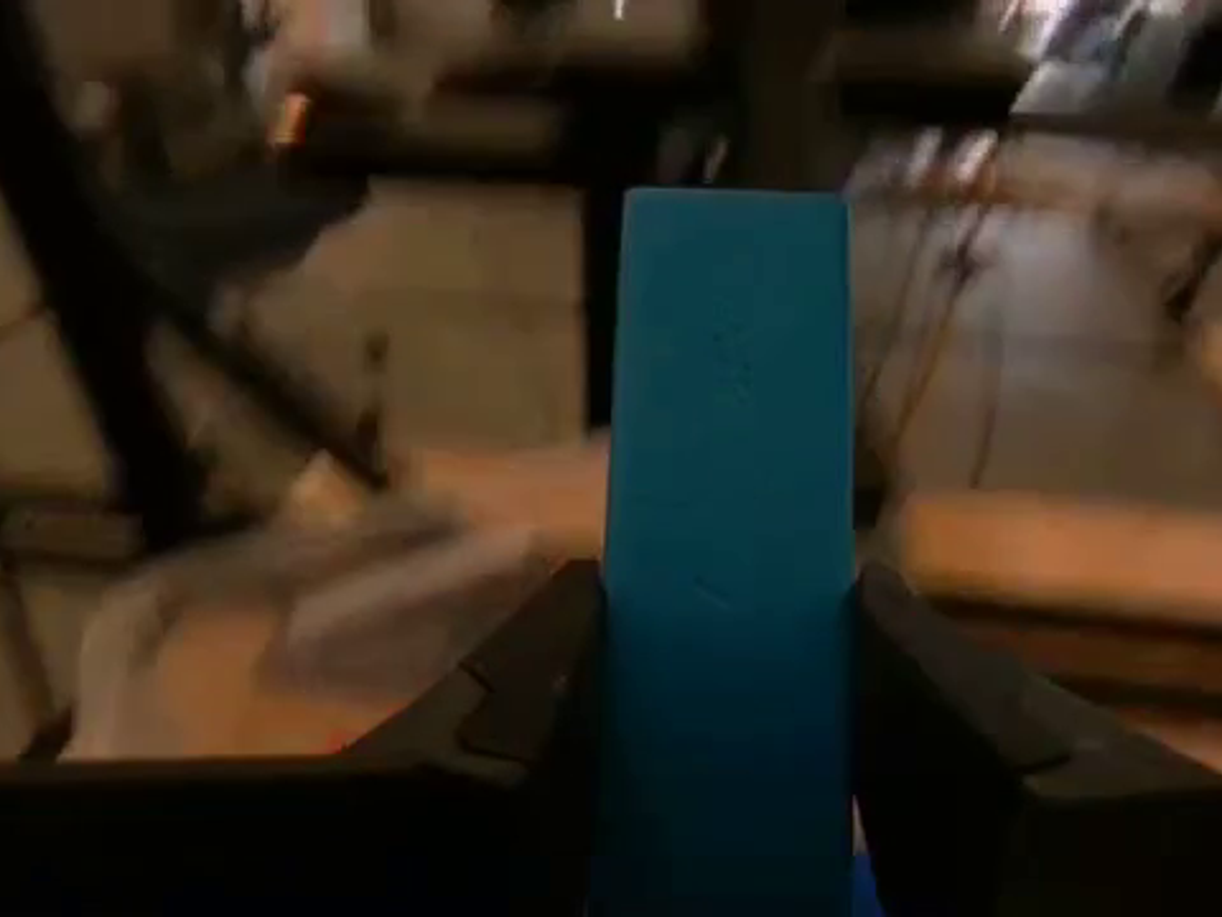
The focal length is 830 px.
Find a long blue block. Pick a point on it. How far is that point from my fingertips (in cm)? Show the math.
Where the fingertips would meet: pixel (715, 602), depth ≈ 10.9 cm
Long blue block: pixel (724, 841), depth ≈ 9.1 cm
Ahead = object depth − fingertip depth = 9.1 − 10.9 = -1.8 cm
Right of the fingertips ≈ -0.1 cm
Down from the fingertips ≈ 2.4 cm
Total distance = √(ahead² + right² + down²) = √((-1.8)² + (-0.1)² + 2.4²) = 3.0 cm
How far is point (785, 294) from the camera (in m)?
0.103
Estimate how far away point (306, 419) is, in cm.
43.5
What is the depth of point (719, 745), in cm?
9.3
